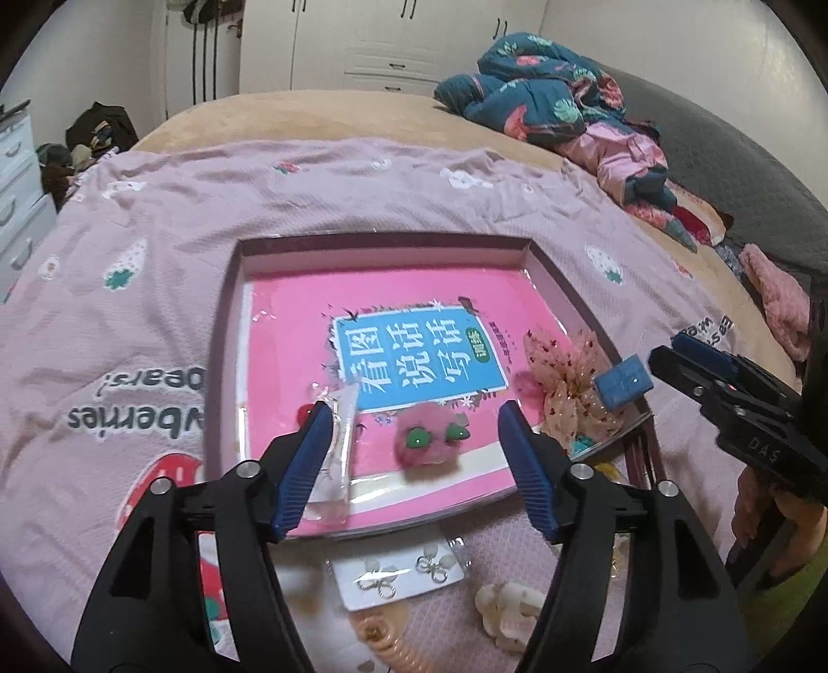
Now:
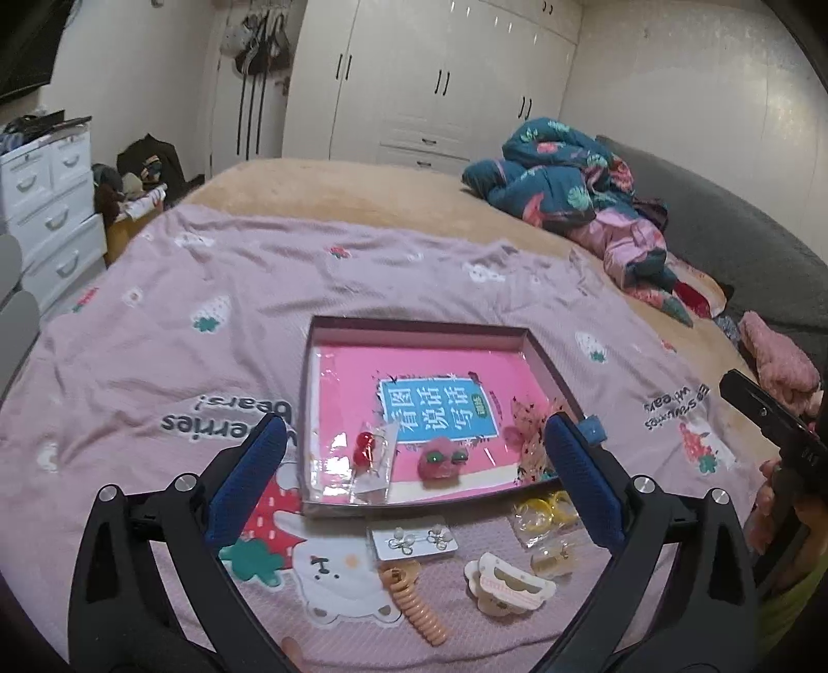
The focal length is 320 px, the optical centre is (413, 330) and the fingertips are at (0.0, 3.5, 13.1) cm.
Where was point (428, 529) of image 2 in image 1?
[416, 552]
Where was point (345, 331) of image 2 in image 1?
[284, 256]
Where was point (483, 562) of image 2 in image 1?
[503, 597]
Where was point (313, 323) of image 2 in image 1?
[239, 250]
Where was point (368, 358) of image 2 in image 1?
[316, 289]
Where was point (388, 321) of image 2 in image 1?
[342, 236]
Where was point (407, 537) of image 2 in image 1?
[385, 569]
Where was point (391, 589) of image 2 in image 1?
[371, 646]
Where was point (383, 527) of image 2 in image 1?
[349, 554]
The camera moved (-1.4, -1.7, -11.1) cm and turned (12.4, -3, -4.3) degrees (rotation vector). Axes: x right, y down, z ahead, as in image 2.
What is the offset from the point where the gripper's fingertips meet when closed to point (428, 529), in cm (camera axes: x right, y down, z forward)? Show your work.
Same point in image 1: (416, 552)
Lens distortion: large, but it mostly cancels out here
With the camera's turn undone = (416, 552) rotated by (-12.4, 3, 4.3) degrees = (412, 675)
Parallax in y = 675 - 529 = 146 px
Pixels from centre = 675 - 330 = 345 px
Depth = (focal length * move down - pixels from centre * move ahead) / parallax = (320 * (-1.7) - 345 * (-11.1)) / 146 = (-544 - (-3829.5)) / 146 = 3285.5 / 146 = 22.5 cm
Right of the camera: about 1.2 cm
Down from the camera: about 16.3 cm
From the fingertips = (right, down, depth) - fingertips = (1.2, 16.3, 22.5) - (0.0, 3.5, 13.1) = (1.2, 12.8, 9.4) cm
Would the fingertips close on that exact spot? no
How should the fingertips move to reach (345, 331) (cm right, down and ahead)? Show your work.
Same point in image 1: (284, 256)
Lens distortion: too large to triangulate
Depth by eye: about 38.5 cm
Right of the camera = (x - centre x) * depth / focal length = (345 - 413) * 38.5 / 320 = -8.2 cm
Down from the camera = (y - centre y) * depth / focal length = (331 - 330) * 38.5 / 320 = 0.1 cm
From the fingertips = (right, down, depth) - fingertips = (-8.2, 0.1, 38.5) - (0.0, 3.5, 13.1) = (-8.2, -3.4, 25.4) cm
Would the fingertips close on that exact spot? no
